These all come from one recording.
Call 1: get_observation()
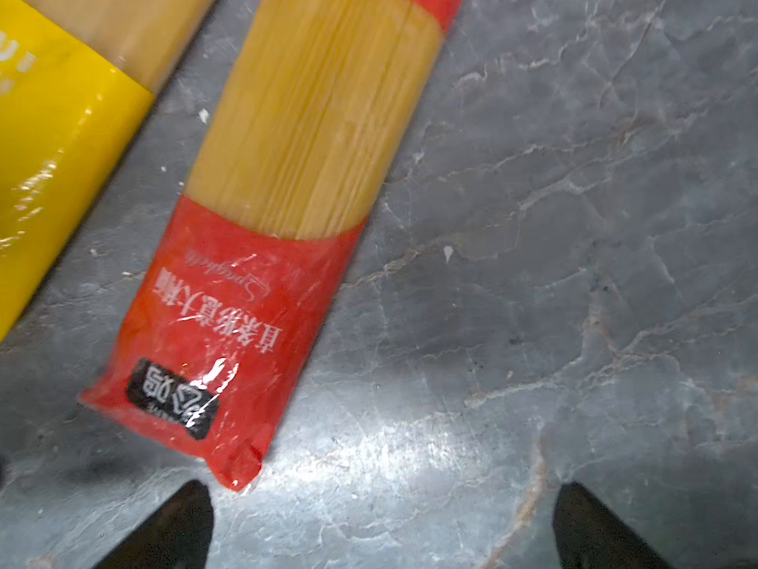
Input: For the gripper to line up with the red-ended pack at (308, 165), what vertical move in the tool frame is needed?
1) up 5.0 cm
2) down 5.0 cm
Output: 1
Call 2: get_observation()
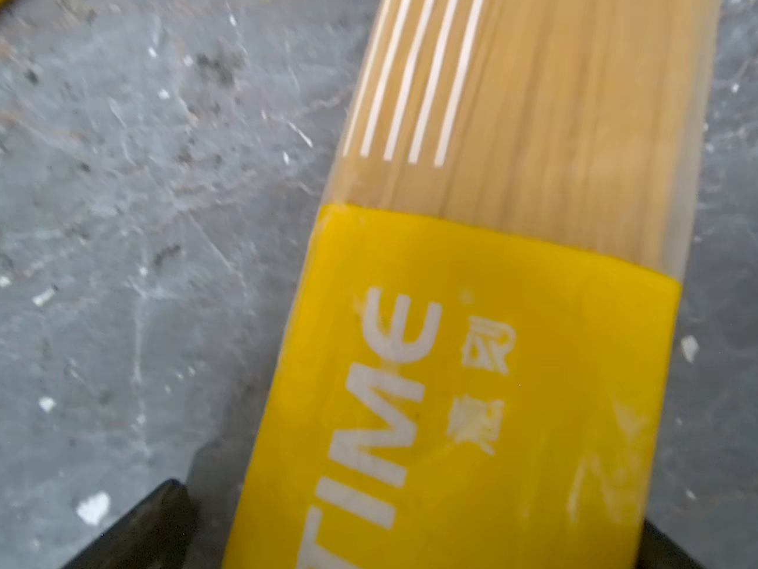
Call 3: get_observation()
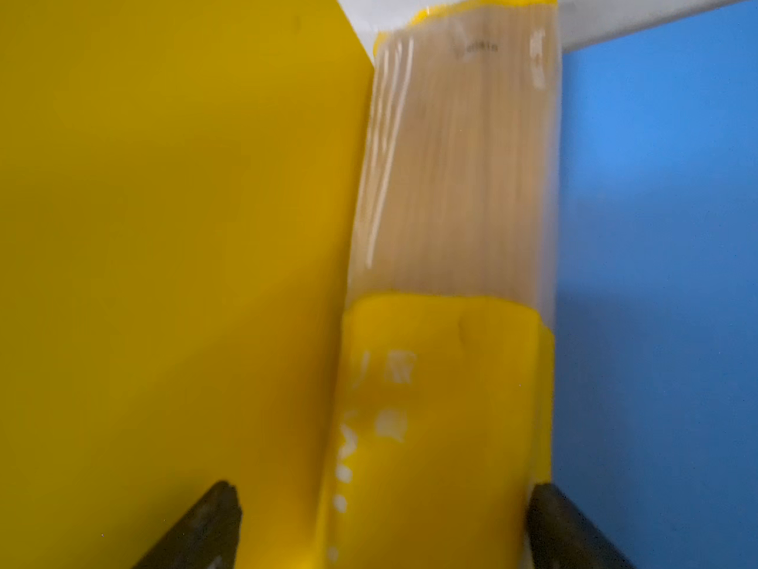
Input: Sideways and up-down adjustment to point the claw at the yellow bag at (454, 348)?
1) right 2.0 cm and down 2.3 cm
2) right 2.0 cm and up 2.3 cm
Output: 2
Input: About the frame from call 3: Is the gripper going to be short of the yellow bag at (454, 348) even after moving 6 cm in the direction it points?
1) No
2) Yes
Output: 1
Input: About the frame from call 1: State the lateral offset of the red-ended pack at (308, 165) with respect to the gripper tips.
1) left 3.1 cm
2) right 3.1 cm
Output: 1
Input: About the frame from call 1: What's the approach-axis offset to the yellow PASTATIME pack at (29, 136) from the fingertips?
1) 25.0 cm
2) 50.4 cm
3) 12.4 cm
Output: 3
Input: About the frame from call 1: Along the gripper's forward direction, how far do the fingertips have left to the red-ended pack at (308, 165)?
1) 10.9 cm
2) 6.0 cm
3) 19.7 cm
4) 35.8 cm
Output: 1
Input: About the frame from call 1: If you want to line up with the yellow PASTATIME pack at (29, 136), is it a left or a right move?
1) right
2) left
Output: 2
